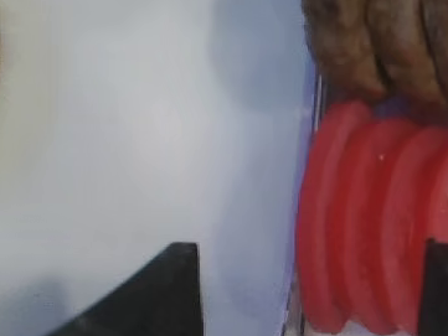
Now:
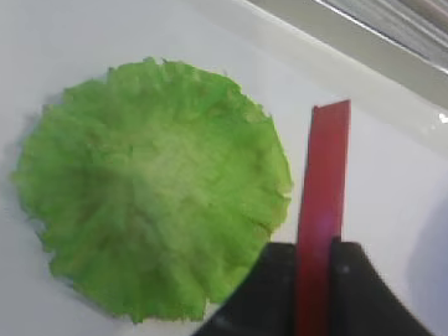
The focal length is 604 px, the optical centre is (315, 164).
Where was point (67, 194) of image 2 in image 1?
out of view
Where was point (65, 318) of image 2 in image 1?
out of view
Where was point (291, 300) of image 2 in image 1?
on the gripper
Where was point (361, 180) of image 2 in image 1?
out of view
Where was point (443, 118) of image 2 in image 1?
out of view
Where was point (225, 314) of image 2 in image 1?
on the gripper
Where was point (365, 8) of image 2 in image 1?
out of view
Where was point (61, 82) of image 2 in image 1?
out of view
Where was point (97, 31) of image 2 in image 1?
out of view
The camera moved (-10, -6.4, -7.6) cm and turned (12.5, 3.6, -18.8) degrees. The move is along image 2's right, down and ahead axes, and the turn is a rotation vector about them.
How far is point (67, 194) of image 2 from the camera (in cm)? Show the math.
Same point in image 1: out of view, so can't triangulate
Depth by eye ~ 26.7 cm
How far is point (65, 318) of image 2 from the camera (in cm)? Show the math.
Same point in image 1: out of view, so can't triangulate
Depth by eye ~ 27.9 cm
